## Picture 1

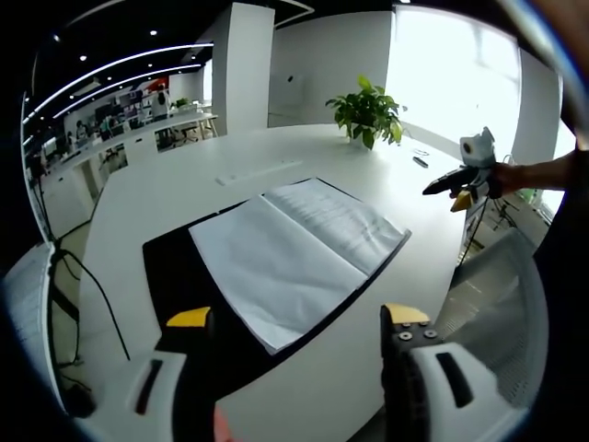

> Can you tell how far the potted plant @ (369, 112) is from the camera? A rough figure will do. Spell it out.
seventy-five centimetres
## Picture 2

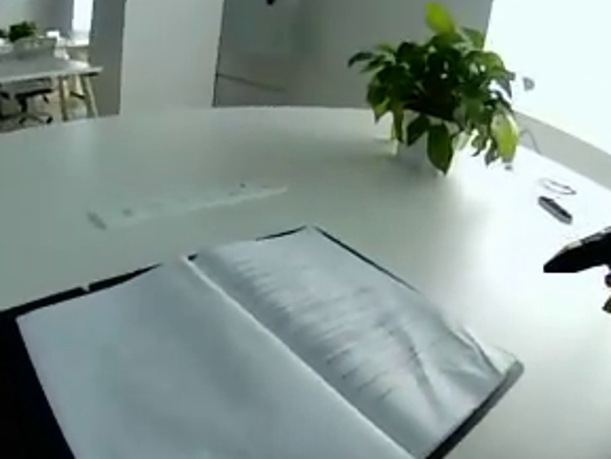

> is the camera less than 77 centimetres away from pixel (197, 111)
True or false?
false
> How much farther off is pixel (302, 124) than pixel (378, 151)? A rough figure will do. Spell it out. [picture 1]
two hundred twenty-two centimetres
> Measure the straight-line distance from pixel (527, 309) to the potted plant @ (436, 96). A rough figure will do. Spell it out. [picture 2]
fifty-three centimetres
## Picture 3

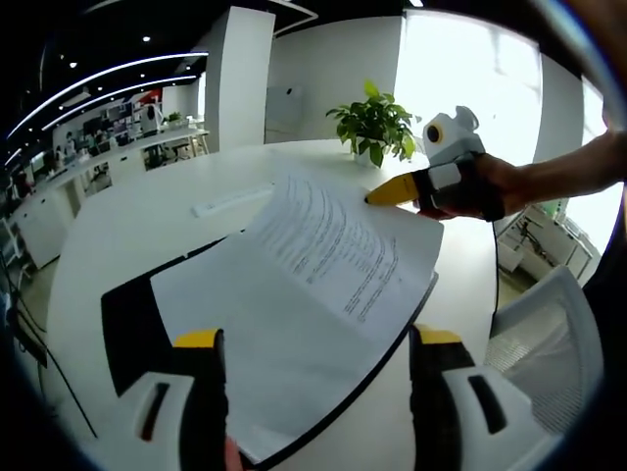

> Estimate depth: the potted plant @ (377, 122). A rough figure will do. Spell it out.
seventy-one centimetres
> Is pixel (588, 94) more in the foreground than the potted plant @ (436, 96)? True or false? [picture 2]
false
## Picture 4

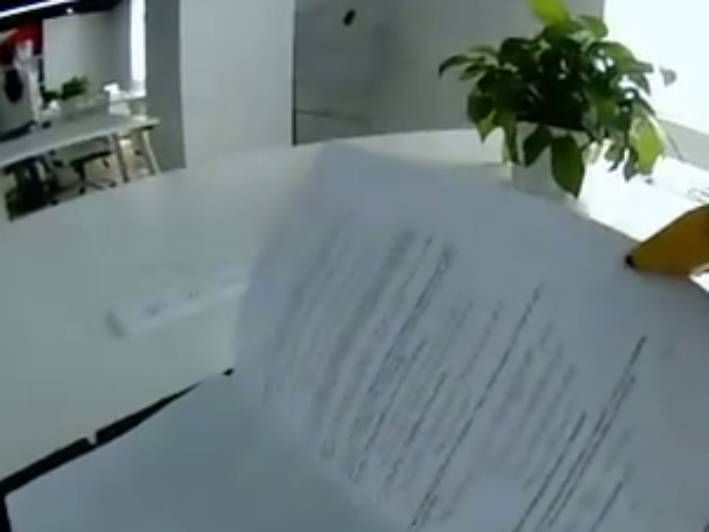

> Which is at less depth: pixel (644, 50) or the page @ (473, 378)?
the page @ (473, 378)
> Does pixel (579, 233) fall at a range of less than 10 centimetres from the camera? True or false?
false
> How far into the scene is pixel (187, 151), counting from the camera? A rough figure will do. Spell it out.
two hundred seventy-one centimetres
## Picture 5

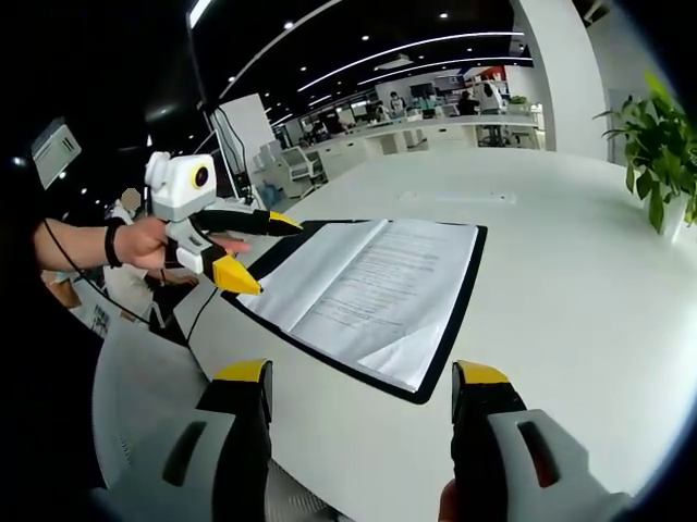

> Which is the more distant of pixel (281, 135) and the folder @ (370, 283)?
pixel (281, 135)
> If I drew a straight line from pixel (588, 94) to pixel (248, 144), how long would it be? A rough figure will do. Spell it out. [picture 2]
two hundred eight centimetres
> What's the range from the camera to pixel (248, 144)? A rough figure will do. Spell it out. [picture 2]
ninety-three centimetres
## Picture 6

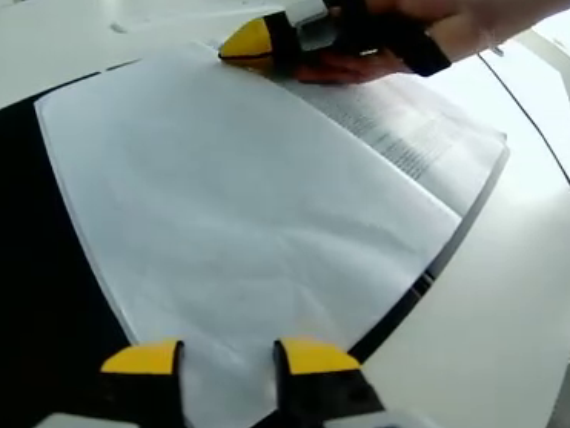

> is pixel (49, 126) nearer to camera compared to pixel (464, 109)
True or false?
true
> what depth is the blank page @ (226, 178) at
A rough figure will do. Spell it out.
nineteen centimetres
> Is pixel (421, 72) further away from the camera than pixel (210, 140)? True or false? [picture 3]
false
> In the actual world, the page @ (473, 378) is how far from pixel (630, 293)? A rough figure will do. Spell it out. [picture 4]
eight centimetres
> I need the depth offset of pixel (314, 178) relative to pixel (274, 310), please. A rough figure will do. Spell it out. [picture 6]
six centimetres
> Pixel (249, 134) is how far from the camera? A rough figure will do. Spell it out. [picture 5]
three hundred sixty-eight centimetres
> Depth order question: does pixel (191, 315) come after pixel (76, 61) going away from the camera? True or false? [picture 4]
false
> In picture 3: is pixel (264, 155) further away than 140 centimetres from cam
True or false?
false
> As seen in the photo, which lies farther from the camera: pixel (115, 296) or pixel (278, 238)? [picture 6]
pixel (278, 238)
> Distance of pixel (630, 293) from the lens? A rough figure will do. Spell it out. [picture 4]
twenty centimetres
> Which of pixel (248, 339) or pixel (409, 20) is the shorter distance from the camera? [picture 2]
pixel (248, 339)
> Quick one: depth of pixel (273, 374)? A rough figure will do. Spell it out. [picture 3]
seventeen centimetres
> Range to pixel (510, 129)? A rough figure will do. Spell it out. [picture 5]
two hundred eighty-three centimetres
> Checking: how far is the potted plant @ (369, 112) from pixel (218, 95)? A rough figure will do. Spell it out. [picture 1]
two hundred fifty-eight centimetres
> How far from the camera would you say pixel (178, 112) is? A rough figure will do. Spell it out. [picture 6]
twenty-two centimetres
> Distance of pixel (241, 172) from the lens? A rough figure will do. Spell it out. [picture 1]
fifty-eight centimetres
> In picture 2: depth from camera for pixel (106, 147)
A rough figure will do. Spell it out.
eighty centimetres
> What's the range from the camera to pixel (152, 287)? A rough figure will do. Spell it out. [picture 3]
twenty-three centimetres
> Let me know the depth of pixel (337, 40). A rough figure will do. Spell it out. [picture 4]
three hundred twenty-eight centimetres
